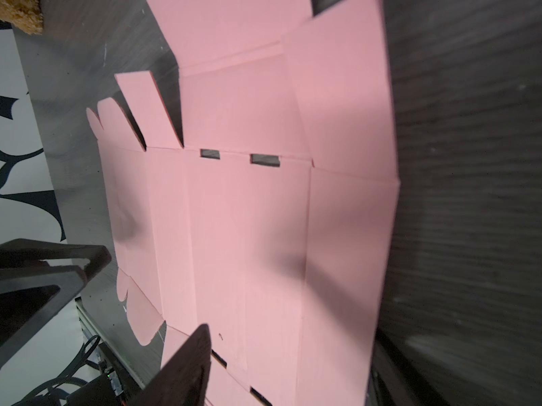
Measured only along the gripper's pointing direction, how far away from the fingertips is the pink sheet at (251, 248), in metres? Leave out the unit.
0.037

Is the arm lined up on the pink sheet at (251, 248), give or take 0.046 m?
yep

